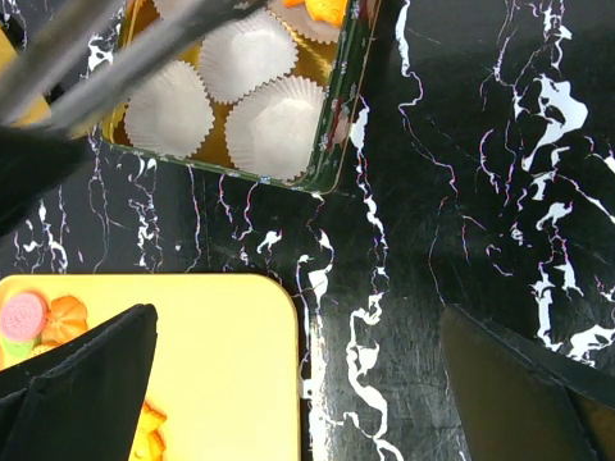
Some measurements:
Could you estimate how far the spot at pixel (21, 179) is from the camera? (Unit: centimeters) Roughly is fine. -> 20cm
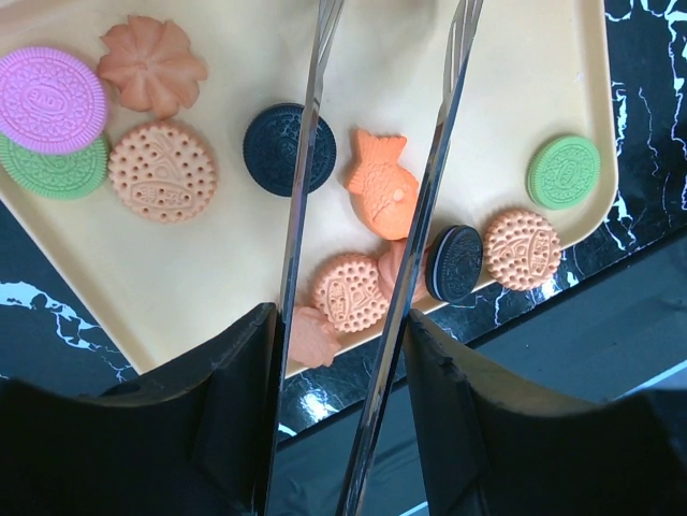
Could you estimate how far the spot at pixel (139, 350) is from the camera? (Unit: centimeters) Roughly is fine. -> 24cm
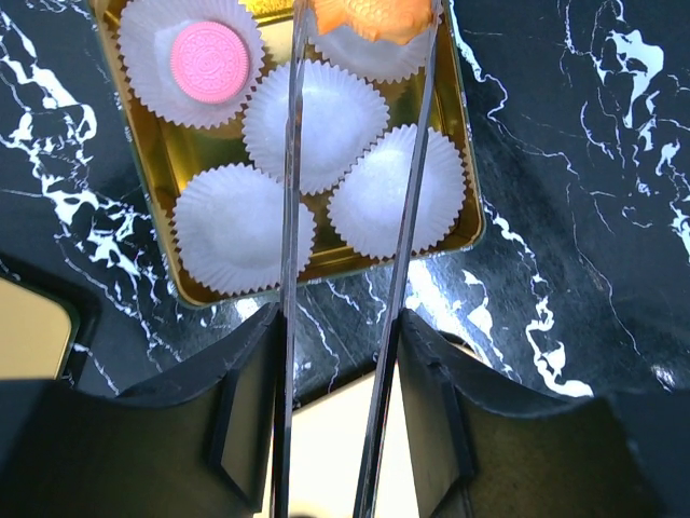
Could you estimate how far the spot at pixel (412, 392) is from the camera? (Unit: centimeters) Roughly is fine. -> 12cm
